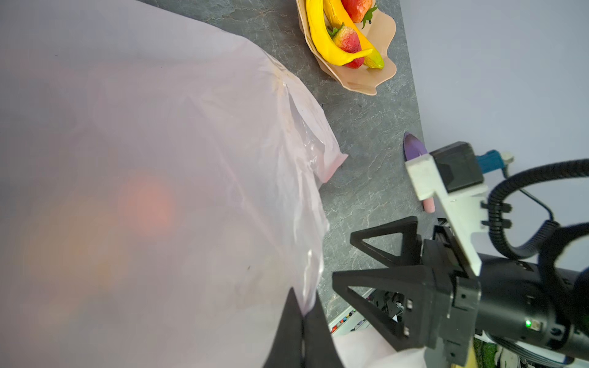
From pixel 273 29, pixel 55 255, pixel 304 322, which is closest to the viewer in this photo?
pixel 304 322

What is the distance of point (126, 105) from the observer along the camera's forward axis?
228 mm

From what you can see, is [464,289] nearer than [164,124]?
Yes

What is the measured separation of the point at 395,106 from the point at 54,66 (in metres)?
0.61

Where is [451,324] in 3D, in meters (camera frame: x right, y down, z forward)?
(0.105, 0.091, 0.140)

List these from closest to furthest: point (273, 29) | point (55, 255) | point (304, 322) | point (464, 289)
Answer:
point (304, 322) → point (464, 289) → point (55, 255) → point (273, 29)

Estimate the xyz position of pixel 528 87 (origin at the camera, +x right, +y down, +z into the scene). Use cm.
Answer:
(52.5, -19.9, 46.5)

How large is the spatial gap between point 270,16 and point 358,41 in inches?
6.12

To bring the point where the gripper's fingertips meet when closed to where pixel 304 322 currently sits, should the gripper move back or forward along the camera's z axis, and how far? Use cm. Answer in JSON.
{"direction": "back", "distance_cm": 2.2}

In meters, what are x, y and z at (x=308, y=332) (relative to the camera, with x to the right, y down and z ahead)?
(0.004, 0.047, 0.068)

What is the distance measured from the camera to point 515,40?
0.46m

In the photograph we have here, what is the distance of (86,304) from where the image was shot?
0.20 meters

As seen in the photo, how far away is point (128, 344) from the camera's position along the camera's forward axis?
0.21 meters

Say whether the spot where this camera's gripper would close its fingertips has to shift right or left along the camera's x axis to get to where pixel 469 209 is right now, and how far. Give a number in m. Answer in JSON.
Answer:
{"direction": "right", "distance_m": 0.125}

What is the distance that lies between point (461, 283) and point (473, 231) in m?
0.04

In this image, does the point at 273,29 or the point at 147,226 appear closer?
the point at 147,226

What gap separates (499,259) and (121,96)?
387mm

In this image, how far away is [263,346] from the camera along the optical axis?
0.29 m

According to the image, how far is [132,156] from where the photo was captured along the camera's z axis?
0.23 meters

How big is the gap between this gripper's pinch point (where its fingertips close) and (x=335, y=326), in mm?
334

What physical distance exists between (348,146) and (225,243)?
0.29 m

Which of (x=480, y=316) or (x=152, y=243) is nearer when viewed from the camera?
(x=480, y=316)

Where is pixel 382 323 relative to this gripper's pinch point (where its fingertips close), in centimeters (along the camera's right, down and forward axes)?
(6.7, 5.3, 6.4)

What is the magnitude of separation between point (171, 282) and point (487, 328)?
29.7 centimetres

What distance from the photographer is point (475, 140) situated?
55.3cm

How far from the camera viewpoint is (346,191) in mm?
415

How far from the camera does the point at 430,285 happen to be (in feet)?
0.45
